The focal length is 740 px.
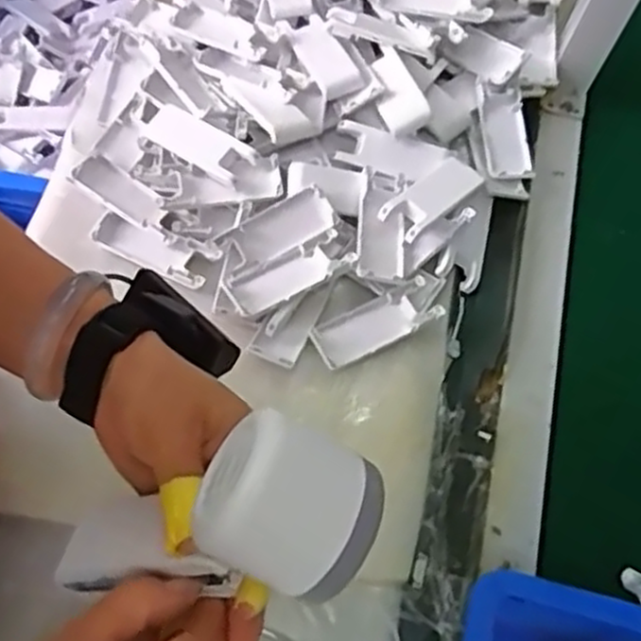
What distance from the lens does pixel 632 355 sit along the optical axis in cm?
79.3

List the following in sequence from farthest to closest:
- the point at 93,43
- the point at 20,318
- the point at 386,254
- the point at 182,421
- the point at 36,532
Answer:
the point at 93,43 > the point at 386,254 > the point at 36,532 > the point at 20,318 > the point at 182,421

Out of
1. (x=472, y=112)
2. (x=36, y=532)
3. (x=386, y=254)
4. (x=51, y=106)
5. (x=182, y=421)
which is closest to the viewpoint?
(x=182, y=421)

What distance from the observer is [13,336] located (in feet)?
1.220

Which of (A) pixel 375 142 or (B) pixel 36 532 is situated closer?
(B) pixel 36 532

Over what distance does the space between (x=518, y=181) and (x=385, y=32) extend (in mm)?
176

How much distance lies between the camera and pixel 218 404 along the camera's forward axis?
33.1cm

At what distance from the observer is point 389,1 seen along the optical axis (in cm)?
66.8

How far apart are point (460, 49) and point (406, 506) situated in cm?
42.3

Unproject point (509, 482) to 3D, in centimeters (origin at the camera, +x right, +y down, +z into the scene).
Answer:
(13.9, 12.0, 55.3)

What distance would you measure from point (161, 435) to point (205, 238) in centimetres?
31.4

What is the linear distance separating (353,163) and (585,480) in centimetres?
46.2

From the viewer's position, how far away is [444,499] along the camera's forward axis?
0.546 m

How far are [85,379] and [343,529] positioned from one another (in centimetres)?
16.0

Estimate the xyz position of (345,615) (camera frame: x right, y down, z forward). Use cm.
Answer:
(1.6, 19.6, 49.2)

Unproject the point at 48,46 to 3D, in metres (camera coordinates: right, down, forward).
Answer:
(-0.331, -0.333, 0.881)

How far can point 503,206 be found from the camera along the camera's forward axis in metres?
0.645

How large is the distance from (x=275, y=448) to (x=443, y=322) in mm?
341

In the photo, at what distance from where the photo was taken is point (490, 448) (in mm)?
562

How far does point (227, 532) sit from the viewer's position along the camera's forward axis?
0.269 meters

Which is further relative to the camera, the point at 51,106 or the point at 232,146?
the point at 51,106

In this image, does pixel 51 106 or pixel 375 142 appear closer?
pixel 375 142

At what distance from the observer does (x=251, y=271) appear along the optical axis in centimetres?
58.3
